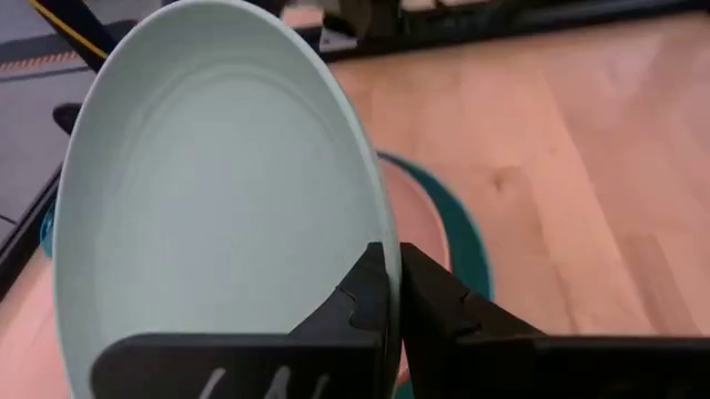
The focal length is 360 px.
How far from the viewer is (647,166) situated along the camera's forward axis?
30.4 cm

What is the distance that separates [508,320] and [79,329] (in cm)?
19.3

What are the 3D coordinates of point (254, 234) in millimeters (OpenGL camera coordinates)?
(-43, -13, -149)

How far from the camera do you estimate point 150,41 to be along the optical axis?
0.152 meters

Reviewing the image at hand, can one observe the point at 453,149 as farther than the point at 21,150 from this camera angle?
No

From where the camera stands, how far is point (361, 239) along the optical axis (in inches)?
4.72

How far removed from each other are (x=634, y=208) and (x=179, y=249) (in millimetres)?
325

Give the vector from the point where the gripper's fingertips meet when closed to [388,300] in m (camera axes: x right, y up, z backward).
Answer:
(-0.004, -0.001, 0.036)

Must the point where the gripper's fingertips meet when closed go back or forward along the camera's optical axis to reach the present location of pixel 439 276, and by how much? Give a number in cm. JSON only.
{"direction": "back", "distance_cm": 2.8}

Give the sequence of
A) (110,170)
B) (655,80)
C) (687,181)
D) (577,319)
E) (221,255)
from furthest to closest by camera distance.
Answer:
1. (655,80)
2. (687,181)
3. (577,319)
4. (110,170)
5. (221,255)

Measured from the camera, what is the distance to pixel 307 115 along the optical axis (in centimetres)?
12.9

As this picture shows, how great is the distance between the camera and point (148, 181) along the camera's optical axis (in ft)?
0.576

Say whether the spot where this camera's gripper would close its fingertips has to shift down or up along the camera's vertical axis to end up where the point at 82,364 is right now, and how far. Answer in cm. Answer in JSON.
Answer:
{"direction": "down", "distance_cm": 5.4}

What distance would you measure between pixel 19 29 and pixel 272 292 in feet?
16.180

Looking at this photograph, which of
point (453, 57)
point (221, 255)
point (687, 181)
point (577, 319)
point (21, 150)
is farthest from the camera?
point (21, 150)

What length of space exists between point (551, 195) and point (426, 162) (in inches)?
4.49

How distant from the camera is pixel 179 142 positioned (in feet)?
0.544

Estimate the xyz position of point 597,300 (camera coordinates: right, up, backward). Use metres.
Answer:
(0.165, -0.068, -0.246)

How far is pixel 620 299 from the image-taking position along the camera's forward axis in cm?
24.4

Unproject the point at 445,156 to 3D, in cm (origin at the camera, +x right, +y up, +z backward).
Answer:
(8.6, 4.6, -35.2)

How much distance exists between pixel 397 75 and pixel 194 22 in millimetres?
336

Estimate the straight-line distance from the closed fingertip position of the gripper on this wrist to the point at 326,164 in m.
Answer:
0.043

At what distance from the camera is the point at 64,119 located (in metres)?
0.474

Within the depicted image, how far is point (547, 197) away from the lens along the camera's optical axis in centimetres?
30.3

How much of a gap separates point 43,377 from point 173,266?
22.8 cm

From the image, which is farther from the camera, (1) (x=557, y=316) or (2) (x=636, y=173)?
(2) (x=636, y=173)

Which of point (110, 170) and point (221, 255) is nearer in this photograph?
point (221, 255)
